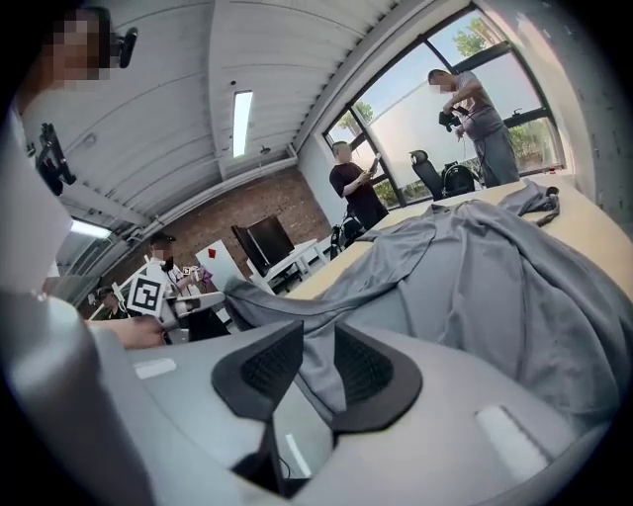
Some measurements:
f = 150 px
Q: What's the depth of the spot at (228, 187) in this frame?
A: Roughly 2686 millimeters.
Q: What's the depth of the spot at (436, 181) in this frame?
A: Roughly 1323 millimeters.
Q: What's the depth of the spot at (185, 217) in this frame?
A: Roughly 2432 millimeters.
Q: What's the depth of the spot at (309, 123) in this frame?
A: Roughly 2397 millimeters.
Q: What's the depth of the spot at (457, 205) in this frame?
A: Roughly 430 millimeters.
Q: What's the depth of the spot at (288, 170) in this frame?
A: Roughly 3504 millimeters.
